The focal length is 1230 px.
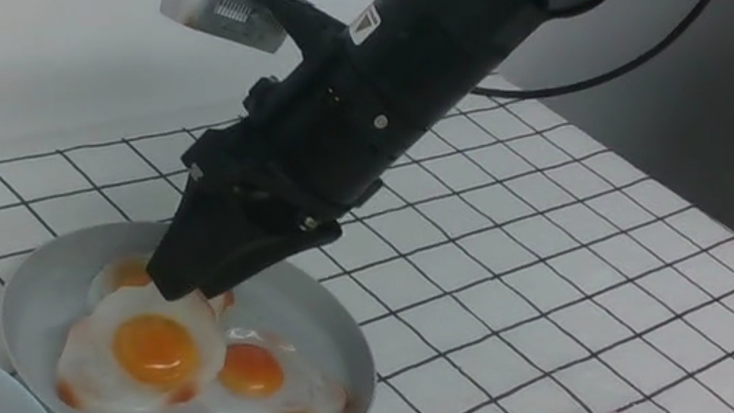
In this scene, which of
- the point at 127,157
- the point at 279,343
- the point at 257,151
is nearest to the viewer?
the point at 257,151

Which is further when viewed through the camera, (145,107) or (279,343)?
(145,107)

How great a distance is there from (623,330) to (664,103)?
2.390ft

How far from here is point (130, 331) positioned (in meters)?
0.580

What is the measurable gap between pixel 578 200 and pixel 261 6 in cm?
49.6

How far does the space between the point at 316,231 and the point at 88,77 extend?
28.5 centimetres

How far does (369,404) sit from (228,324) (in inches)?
3.58

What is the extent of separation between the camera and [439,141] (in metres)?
1.002

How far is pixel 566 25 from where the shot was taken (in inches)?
47.29

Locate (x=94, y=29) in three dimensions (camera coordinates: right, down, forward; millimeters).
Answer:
(-167, -109, 757)

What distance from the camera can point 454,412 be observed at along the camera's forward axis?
26.91 inches

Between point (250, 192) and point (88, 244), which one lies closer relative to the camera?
point (250, 192)

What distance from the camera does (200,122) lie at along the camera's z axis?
34.41 inches

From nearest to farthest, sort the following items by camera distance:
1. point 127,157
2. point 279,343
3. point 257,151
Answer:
point 257,151, point 279,343, point 127,157

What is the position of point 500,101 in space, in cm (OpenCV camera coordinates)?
(11.8, -9.2, 111.3)

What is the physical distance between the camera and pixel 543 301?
0.824 meters

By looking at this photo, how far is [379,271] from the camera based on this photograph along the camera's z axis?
792mm

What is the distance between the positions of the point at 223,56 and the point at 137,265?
0.254 metres

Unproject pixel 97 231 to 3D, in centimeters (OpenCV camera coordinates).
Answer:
(-14.9, 1.4, 67.5)

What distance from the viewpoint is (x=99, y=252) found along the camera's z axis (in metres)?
0.671

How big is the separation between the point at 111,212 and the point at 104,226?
0.071 meters

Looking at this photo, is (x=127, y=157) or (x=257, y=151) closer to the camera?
(x=257, y=151)

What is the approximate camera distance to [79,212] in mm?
736
